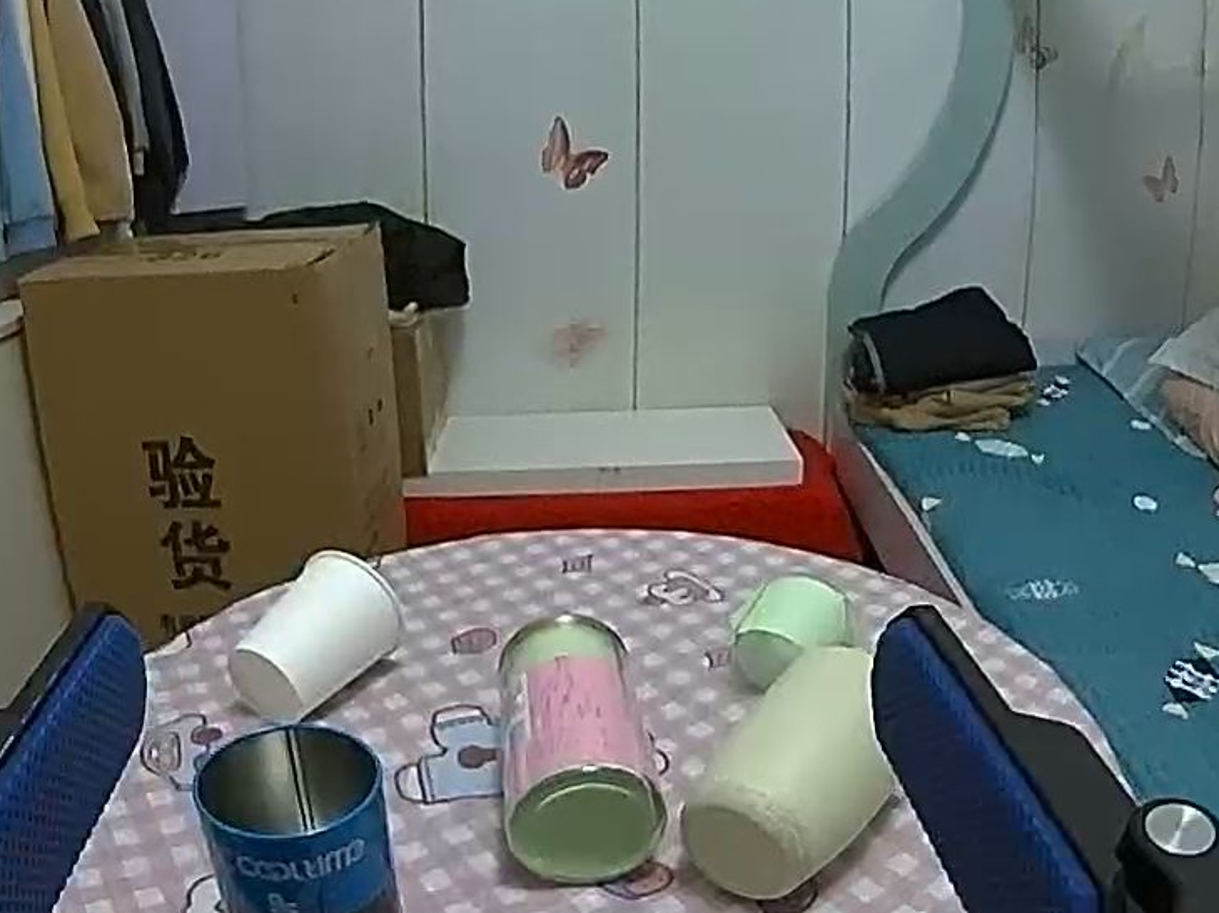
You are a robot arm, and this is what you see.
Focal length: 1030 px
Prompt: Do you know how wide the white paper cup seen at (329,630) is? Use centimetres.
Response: Around 6.0 cm across.

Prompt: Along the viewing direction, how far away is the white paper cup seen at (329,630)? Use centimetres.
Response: It's about 54.8 cm away.

